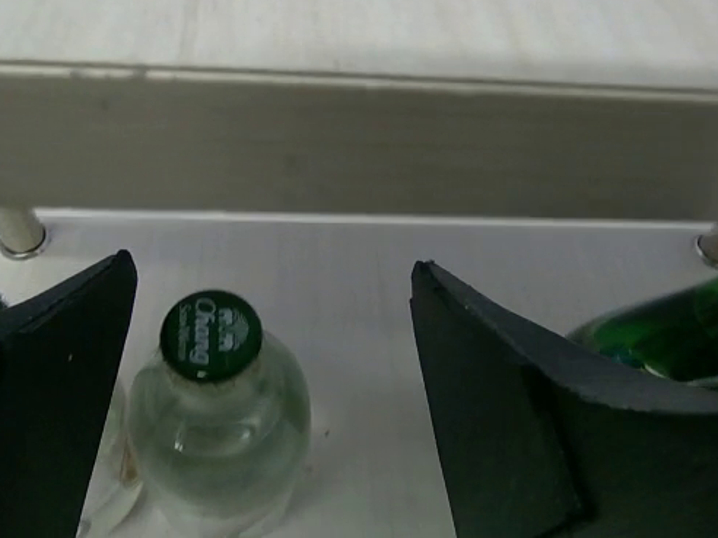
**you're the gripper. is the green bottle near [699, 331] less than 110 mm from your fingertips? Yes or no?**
no

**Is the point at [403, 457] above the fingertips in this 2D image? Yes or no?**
no

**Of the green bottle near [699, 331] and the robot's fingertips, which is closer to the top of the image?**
the robot's fingertips

